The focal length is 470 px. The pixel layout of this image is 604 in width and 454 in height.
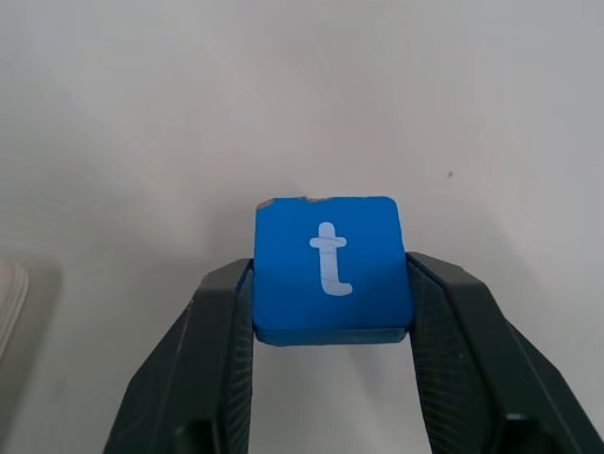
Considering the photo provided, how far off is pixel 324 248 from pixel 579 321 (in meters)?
0.072

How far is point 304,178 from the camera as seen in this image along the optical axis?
0.136 metres

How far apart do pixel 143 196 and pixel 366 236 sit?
7.0cm

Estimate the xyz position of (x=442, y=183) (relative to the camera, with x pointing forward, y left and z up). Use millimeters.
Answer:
(135, -41, 13)

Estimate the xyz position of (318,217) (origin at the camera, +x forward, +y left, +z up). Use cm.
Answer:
(10.3, -0.4, 0.2)

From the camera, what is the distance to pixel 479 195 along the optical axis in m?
0.133

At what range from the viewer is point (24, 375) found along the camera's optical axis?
10.7cm

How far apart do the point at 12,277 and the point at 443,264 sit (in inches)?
4.10

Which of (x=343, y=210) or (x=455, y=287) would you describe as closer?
(x=455, y=287)

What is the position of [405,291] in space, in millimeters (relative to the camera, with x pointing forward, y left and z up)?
(92, -21, -13)

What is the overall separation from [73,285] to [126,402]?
2.70 inches

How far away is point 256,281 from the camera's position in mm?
94

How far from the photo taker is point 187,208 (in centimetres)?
13.2

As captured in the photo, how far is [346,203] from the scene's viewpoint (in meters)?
0.104

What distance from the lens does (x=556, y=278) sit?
0.122m

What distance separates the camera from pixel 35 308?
4.56 inches

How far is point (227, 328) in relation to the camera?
6.9 cm

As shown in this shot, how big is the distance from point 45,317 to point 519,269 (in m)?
0.123

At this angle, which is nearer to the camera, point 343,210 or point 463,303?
point 463,303

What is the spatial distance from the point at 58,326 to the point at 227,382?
72 millimetres
